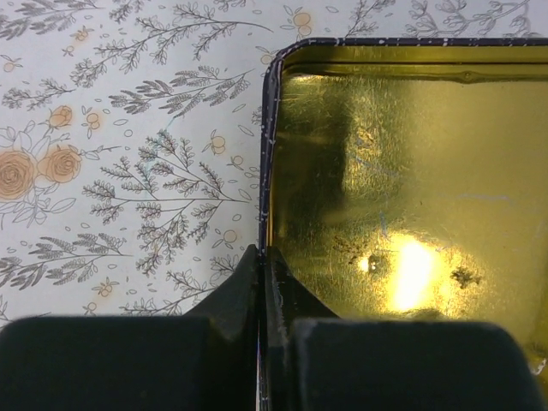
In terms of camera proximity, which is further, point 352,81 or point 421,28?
point 421,28

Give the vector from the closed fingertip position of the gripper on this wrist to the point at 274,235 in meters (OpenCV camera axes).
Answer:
(0.004, -0.006, 0.027)

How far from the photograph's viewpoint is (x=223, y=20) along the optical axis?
0.947 ft

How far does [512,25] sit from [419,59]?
0.572 feet

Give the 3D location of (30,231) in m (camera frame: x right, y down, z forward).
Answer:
(-0.179, 0.019, 0.266)

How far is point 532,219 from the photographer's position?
179mm

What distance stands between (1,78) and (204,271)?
22.8cm

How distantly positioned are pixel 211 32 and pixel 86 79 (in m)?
0.104

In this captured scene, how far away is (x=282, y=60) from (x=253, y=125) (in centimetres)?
11.9

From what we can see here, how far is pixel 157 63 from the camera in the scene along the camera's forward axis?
0.935ft

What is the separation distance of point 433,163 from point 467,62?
1.78 inches

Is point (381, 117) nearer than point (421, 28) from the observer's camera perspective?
Yes

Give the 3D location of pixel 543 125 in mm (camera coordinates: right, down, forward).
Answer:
(122, -36, 169)

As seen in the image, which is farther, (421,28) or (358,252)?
(421,28)

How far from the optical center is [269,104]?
15.6cm

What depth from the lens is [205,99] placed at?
0.910 ft

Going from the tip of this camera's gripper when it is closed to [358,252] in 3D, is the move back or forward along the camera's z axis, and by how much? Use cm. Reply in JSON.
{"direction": "forward", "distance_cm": 3.1}

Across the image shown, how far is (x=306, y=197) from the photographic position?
6.88 inches

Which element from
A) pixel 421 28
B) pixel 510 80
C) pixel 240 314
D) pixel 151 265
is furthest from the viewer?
pixel 421 28

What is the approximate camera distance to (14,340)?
1.27 inches

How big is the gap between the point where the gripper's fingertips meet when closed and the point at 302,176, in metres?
0.045

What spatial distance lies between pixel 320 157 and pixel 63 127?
0.216 meters

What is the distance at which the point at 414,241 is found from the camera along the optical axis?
0.591 ft

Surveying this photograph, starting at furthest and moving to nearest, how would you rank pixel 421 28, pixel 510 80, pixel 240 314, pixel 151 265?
pixel 421 28 → pixel 151 265 → pixel 510 80 → pixel 240 314

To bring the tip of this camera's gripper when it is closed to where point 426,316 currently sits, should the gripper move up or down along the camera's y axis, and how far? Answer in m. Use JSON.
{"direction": "down", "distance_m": 0.037}

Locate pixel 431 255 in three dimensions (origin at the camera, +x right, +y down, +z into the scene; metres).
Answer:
(0.077, 0.025, 0.182)

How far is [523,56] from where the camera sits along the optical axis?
0.159m
